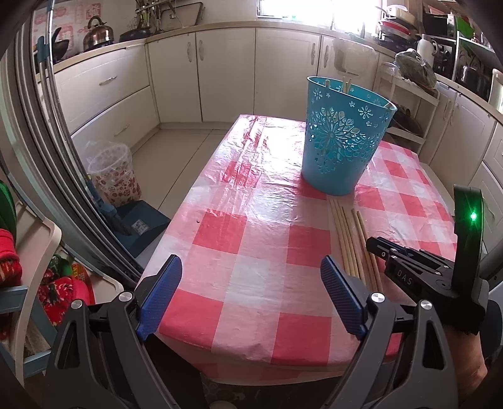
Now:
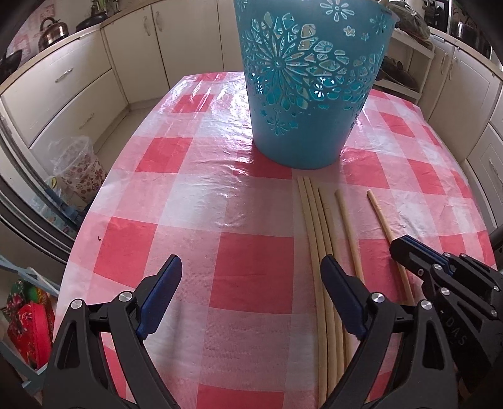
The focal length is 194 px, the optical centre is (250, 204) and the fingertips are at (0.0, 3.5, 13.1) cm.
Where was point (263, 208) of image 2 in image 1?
[312, 214]
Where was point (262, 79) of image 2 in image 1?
[320, 140]
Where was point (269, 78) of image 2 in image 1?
[324, 141]
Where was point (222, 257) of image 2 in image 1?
[291, 237]
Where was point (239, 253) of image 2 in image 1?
[301, 236]
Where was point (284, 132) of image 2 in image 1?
[327, 171]
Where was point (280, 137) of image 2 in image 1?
[323, 174]
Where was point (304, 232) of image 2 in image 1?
[335, 229]
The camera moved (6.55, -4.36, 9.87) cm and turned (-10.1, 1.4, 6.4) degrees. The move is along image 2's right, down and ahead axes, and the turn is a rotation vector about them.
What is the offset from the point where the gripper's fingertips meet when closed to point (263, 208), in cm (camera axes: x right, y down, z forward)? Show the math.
In image 1: (312, 214)
Lens distortion: too large to triangulate
Depth ≈ 15.3 cm
Right of the camera = (x − centre x) × depth ÷ focal length = (263 − 250) × 15.3 ÷ 194 = 1.0 cm
Down from the camera = (y − centre y) × depth ÷ focal length = (208 − 204) × 15.3 ÷ 194 = 0.3 cm
From the fingertips = (right, down, depth) − fingertips = (1.0, 0.3, 15.3) − (0.0, 3.5, 13.1) = (1.0, -3.2, 2.2) cm
Is that point where the fingertips would close? no
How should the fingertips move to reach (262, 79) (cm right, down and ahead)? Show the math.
In image 1: (320, 140)
Lens distortion: too large to triangulate
Depth ≈ 11.8 cm
Right of the camera ≈ 0.9 cm
Down from the camera ≈ -9.0 cm
From the fingertips = (right, down, depth) − fingertips = (0.9, -9.0, 11.8) − (0.0, 3.5, 13.1) = (0.9, -12.5, -1.3) cm
Is that point where the fingertips would close? no
